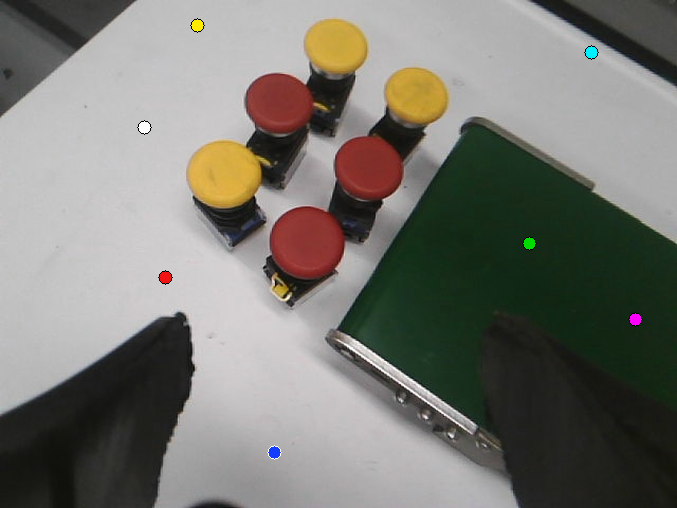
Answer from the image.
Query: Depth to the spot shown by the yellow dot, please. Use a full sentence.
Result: The depth at the spot shown by the yellow dot is 15.2 inches.
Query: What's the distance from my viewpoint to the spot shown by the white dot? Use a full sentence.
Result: The depth at the spot shown by the white dot is 13.8 inches.
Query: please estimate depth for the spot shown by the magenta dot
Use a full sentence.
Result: The estimated depth of the spot shown by the magenta dot from the camera is 10.9 inches.
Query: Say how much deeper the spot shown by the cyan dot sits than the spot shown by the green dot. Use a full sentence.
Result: Relative to the camera, the spot shown by the cyan dot is deeper than the spot shown by the green dot by 5.7 inches.
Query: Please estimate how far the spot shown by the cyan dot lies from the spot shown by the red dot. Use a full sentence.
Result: From the spot shown by the cyan dot to the spot shown by the red dot it is 14.8 inches.
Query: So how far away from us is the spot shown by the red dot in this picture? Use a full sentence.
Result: Relative to the camera, the spot shown by the red dot sits at a depth of 12.5 inches.
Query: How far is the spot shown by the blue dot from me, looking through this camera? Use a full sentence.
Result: The photo places the spot shown by the blue dot at a depth of 11.6 inches.
